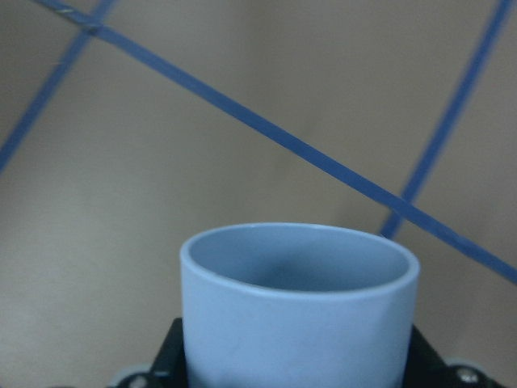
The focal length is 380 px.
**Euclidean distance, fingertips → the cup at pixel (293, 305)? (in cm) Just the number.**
5.6

